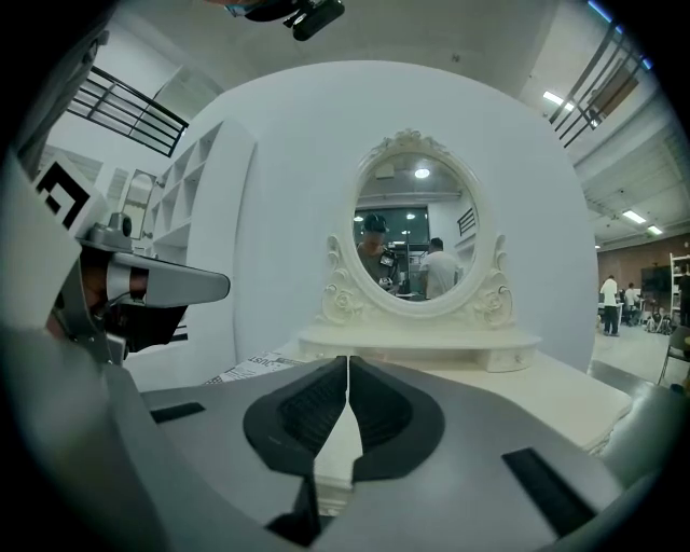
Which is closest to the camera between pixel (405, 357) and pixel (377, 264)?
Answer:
pixel (405, 357)
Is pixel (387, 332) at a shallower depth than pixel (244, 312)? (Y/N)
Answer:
Y
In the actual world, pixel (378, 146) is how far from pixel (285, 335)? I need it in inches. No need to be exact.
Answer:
34in
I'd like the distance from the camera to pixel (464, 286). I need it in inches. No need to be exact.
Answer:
18in
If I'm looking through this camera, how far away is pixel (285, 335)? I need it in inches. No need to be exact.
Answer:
26in
